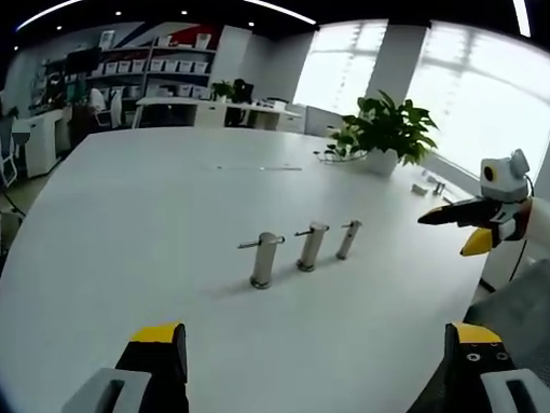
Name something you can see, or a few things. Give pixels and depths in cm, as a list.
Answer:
- pins [304,249]: 28.5 cm

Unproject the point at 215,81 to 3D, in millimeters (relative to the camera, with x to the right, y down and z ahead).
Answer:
(-1453, -2844, 4546)

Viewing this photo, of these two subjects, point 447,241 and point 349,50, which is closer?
point 447,241

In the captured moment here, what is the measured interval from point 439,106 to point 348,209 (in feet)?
8.124

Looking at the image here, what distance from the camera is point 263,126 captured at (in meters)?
3.605

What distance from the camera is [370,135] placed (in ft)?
2.788

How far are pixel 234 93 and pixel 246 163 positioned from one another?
304.5 cm

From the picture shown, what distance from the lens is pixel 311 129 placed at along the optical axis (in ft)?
5.730

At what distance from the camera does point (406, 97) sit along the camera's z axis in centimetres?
222.5

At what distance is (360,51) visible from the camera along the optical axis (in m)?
2.790

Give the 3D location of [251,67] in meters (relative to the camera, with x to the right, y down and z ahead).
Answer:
(-0.691, -3.398, 4.848)

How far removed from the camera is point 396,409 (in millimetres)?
124

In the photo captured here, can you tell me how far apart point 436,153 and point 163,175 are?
261.4cm

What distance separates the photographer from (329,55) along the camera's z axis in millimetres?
3348

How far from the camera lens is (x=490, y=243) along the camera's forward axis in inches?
7.01

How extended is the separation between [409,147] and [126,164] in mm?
974

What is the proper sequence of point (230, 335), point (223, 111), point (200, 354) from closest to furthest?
point (200, 354) < point (230, 335) < point (223, 111)

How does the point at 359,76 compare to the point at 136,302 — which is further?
the point at 359,76
